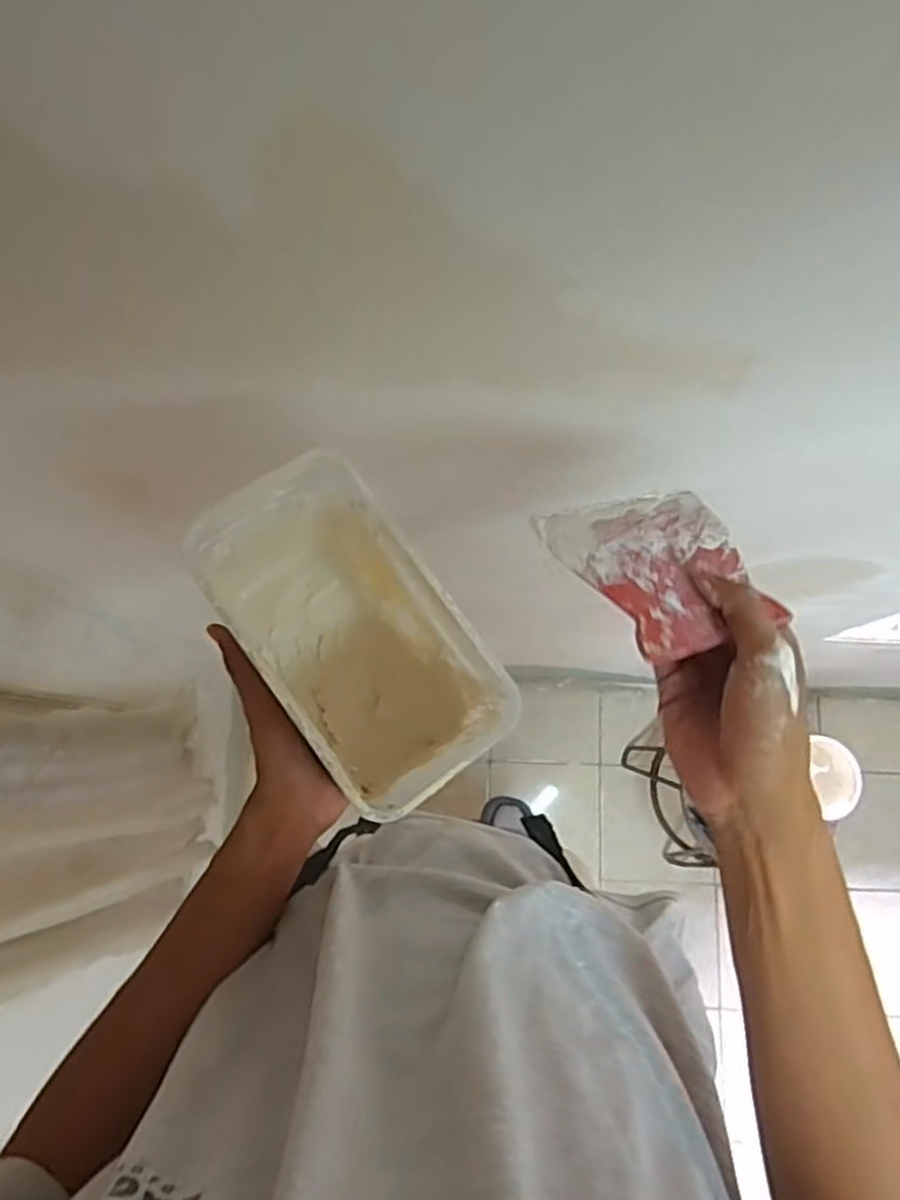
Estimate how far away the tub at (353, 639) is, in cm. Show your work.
Opposite edges: (241, 490), (457, 774)
Physical span ≈ 23.1 cm
Span in the image = √((457 − 241)² + (774 − 490)²) = 357 px
Focal length ≈ 740 px
Distance from the camera = focal length × physical span ÷ span in the image = 740 × 23.1 ÷ 357 = 47.9 cm
